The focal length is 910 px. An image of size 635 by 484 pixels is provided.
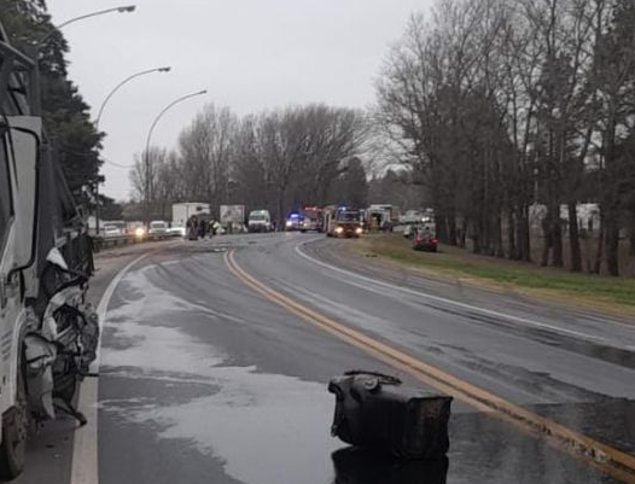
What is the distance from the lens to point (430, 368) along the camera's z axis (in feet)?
33.6

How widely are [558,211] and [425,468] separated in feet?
162

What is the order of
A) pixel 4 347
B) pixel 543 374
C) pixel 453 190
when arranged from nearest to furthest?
pixel 4 347 → pixel 543 374 → pixel 453 190

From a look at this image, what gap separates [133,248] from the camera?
46912 mm

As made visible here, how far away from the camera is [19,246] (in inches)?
265

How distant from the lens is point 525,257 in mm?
62212

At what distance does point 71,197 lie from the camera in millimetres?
11641

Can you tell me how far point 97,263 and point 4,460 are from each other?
92.5ft

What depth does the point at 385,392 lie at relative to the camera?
673 centimetres

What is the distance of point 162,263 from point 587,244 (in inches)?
1392

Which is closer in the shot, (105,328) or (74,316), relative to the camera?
(74,316)

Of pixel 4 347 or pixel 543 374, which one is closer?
pixel 4 347

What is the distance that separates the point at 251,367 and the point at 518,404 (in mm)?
3476

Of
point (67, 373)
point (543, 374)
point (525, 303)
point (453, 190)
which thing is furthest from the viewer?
point (453, 190)

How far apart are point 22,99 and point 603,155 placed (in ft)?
138

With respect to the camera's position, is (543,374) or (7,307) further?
(543,374)

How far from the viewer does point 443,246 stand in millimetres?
73217

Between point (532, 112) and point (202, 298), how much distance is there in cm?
3815

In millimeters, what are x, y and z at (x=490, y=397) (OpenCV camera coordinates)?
(1655, 1488, 8653)

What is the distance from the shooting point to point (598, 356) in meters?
11.6

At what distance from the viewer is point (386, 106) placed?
7178 cm

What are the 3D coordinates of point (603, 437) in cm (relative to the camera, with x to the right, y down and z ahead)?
(223, 153, 708)

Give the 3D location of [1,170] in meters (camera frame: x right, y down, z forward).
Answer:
(-2.21, -0.50, 6.34)
